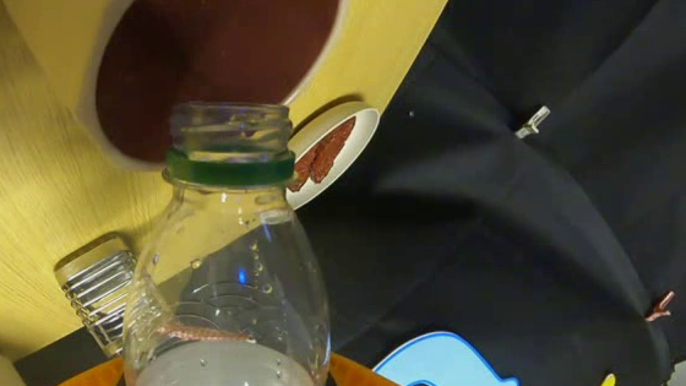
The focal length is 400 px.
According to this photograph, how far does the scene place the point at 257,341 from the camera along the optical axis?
9.0cm

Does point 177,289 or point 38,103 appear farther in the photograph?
point 38,103

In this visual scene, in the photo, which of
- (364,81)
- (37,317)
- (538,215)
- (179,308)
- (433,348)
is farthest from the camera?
(538,215)

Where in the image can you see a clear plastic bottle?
(226, 308)

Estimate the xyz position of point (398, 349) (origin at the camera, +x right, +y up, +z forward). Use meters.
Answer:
(0.108, -0.297, 0.629)

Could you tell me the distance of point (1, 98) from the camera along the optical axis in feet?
0.42

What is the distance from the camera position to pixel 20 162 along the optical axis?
165mm

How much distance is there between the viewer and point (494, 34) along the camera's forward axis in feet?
2.71

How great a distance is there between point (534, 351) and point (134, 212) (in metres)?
0.81

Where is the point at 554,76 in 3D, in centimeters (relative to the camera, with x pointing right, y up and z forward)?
(50.8, 29.1, 79.8)

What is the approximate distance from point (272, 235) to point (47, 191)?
0.20 meters

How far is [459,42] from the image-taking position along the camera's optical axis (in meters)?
0.89

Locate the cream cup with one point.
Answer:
[169,3]

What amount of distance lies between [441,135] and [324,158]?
46.5 centimetres

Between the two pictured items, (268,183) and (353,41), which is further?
(353,41)

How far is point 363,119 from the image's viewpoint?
52.3cm

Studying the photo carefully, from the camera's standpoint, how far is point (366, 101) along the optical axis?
54.3cm

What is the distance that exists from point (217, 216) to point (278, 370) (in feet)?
0.16

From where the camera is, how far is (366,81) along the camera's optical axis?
1.589ft

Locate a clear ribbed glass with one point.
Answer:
(97, 291)
